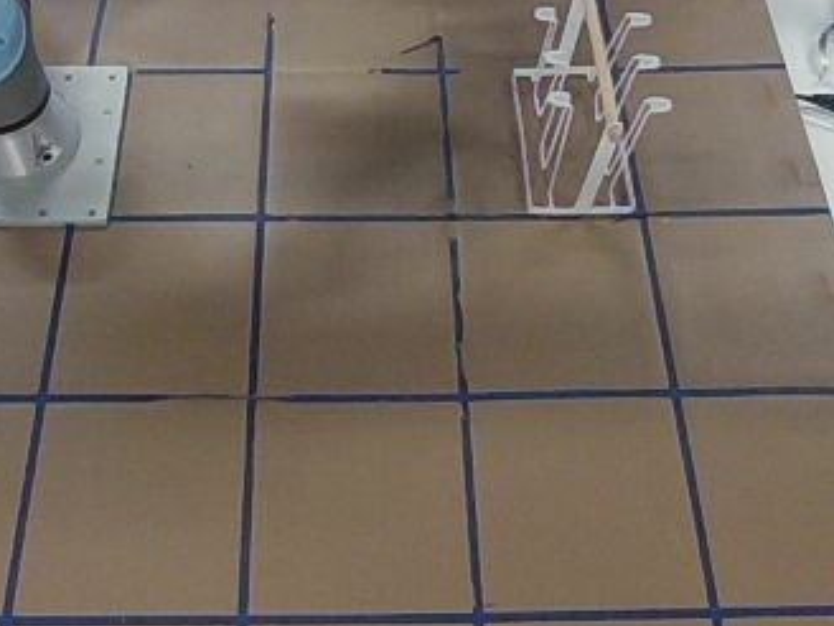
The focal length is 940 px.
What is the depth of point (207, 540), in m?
0.987
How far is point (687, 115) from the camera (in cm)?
125.8
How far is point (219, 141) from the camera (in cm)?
124.6
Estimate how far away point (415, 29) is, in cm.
134.4
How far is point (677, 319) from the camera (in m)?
1.109
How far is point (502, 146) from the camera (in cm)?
123.7
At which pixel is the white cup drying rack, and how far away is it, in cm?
(581, 136), 123.6 cm
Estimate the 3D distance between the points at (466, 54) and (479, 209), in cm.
25.7
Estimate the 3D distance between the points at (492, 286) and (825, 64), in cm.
68.2
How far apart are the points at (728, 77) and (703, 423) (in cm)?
51.6
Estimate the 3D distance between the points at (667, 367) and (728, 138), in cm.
35.2
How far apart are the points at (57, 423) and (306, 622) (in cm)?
35.4
